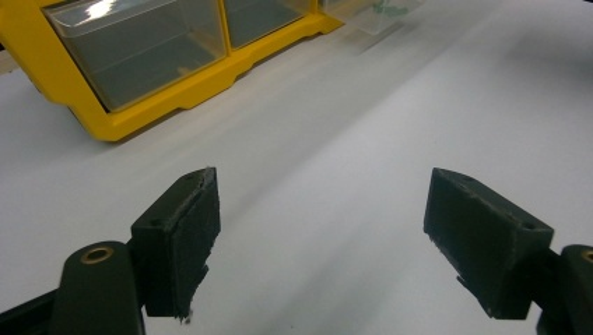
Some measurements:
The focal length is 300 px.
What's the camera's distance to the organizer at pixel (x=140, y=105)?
246 mm.
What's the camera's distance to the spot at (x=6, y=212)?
213 mm.
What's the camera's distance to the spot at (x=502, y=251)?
69 mm.
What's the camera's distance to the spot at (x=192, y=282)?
78 mm.
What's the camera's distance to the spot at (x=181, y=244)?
72 mm.
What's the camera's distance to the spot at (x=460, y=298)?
183 mm.
